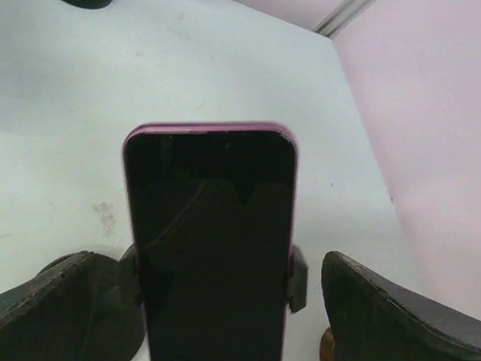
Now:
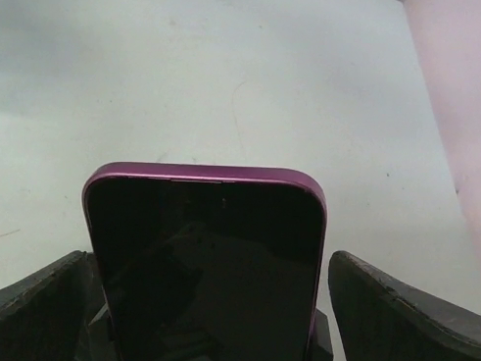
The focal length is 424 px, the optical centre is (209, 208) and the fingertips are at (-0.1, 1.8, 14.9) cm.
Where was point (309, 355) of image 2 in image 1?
[290, 269]
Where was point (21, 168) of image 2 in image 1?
[9, 178]
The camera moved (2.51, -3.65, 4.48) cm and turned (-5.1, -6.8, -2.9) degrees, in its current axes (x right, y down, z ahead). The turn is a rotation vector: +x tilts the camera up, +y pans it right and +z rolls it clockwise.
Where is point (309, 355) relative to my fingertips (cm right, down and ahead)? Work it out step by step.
Same point in image 1: (290, 269)
Lens distortion: small
Corrected for the turn = (290, 269) rotated by (5.1, 6.8, 2.9) degrees = (340, 237)
Disparity in y = 237 − 355 = -118 px
Pixels from centre = 237 − 208 = 29 px
Depth = (focal length × move down − pixels from centre × move ahead) / disparity = (424 × (-3.65) − 29 × 4.48) / (-118) = (-1547.6 − 129.92) / (-118) = -1677.52 / (-118) = 14.2 cm
Right of the camera = (x − centre x) × depth / focal length = (309 − 209) × 14.2 / 424 = 3.3 cm
Down from the camera = (y − centre y) × depth / focal length = (355 − 208) × 14.2 / 424 = 4.9 cm
Offset = (right, down, depth) − fingertips = (3.3, 4.9, 14.2) − (-0.1, 1.8, 14.9) = (3.4, 3.1, -0.7) cm
Would closing now pinch that exact spot? maybe
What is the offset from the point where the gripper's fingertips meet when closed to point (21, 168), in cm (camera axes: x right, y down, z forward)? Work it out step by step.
Same point in image 1: (9, 178)
Lens distortion: small
Corrected for the turn = (9, 178) rotated by (5.1, 6.8, 2.9) degrees = (68, 133)
Disparity in x = 68 − 21 = 47 px
Pixels from centre = 68 − 209 = -141 px
Depth = (focal length × move right − pixels from centre × move ahead) / disparity = (424 × 2.51 − (-141) × 4.48) / 47 = (1064.24 − (-631.68)) / 47 = 1695.92 / 47 = 36.1 cm
Right of the camera ≈ -16.1 cm
Down from the camera ≈ -3.5 cm
Offset = (right, down, depth) − fingertips = (-16.1, -3.5, 36.1) − (-0.1, 1.8, 14.9) = (-16.0, -5.3, 21.2) cm
Would closing now pinch that exact spot? no
